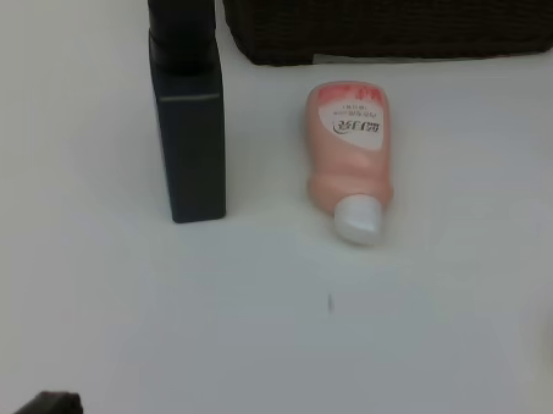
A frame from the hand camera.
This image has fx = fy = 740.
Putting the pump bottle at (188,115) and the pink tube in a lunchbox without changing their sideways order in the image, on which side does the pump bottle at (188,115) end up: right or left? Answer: left
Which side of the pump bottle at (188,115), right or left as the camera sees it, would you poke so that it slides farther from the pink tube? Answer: right
